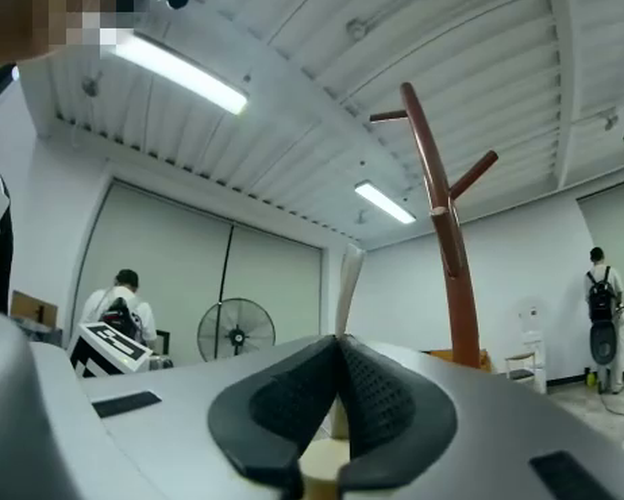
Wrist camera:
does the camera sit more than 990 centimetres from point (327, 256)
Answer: no
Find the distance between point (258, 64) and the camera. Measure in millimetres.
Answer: 1510 millimetres
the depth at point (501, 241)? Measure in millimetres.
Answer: 3287 millimetres
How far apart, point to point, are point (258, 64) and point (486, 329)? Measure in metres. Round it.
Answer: 5.72 metres
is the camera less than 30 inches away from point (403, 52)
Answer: no
